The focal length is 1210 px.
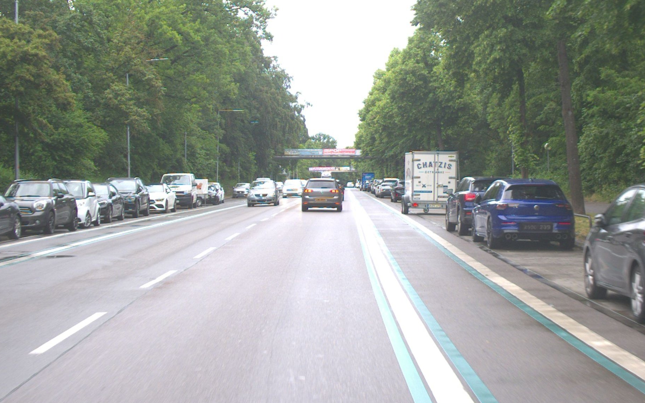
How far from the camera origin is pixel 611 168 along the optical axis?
5132 centimetres

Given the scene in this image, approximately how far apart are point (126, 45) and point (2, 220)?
36.1 m

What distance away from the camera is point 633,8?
77.7ft

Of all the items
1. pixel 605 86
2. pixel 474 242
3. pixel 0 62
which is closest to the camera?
pixel 474 242

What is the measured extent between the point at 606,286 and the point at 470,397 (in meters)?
6.87

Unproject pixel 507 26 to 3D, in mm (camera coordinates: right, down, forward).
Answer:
(6491, -6094, 42284)

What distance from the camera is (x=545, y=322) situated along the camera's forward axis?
12.5 m

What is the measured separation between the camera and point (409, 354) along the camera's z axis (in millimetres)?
10305

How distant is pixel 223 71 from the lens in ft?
241

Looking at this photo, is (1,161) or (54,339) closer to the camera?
(54,339)

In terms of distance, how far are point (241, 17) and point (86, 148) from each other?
26.7 meters

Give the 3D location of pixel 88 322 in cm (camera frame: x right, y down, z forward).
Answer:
(-238, 122, 1227)

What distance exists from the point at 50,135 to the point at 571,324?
34.8m

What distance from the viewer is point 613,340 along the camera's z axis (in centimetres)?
1096

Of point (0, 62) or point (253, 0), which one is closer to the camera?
point (0, 62)

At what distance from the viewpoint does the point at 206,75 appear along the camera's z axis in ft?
237

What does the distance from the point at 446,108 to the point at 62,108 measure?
38.4m

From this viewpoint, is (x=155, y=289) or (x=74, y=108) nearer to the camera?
(x=155, y=289)

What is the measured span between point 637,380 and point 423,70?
7039cm

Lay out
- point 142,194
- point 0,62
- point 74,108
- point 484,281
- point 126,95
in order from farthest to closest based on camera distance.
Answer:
point 126,95, point 142,194, point 74,108, point 0,62, point 484,281

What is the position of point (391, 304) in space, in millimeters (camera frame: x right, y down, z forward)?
(801, 1180, 13905)

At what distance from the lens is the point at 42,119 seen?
4409 cm

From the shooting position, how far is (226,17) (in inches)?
2926
